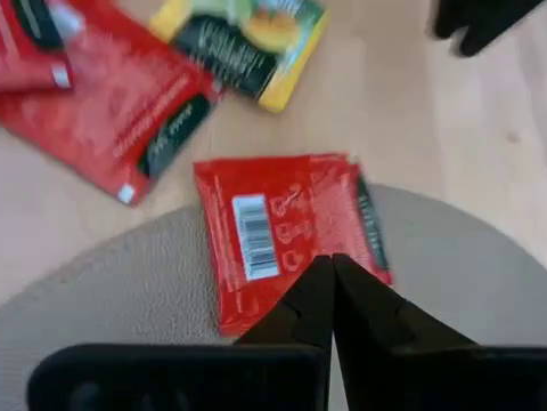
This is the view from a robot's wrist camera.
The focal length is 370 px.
**i need the depth for the point at (153,224)
Use a full sentence.**
The camera is separated from the point at (153,224) by 132 millimeters.

**I'd like the distance from the camera to the point at (467,143). Use a full sentence.**
Seen from the camera, the point at (467,143) lies at a depth of 208 millimeters.

**Seen from the camera, which is farther off, the point at (494,136) or the point at (392,224)? Use a full sentence.**
Comparing the point at (392,224) and the point at (494,136), the more distant object is the point at (494,136).

**Estimate how far from the lens the point at (196,155) is. Use a full sentence.**
The z-distance from the camera to the point at (196,155) is 147 millimeters.

